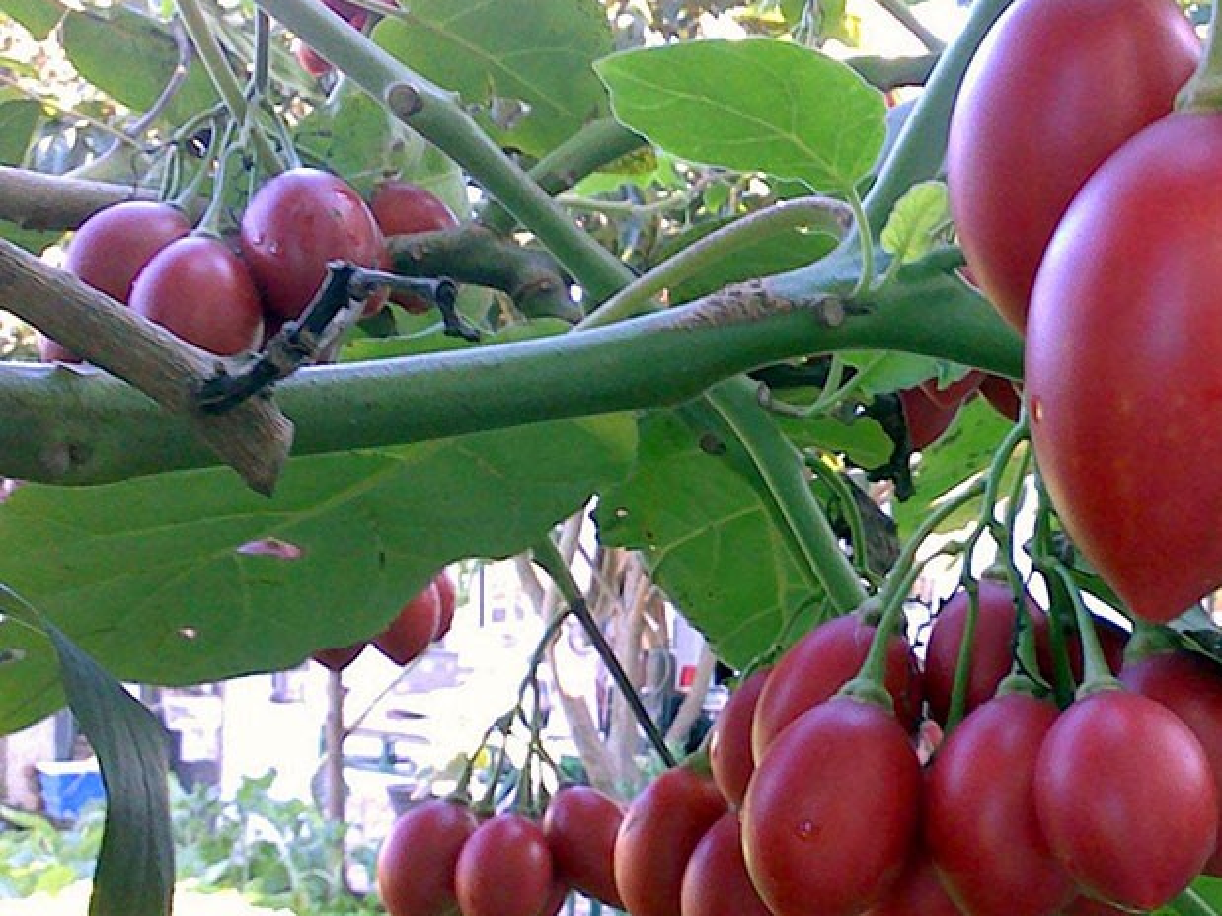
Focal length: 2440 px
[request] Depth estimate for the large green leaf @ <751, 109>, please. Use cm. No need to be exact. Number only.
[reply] 76
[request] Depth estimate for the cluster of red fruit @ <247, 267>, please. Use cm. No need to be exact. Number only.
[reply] 91
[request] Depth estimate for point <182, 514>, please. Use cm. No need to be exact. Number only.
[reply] 87
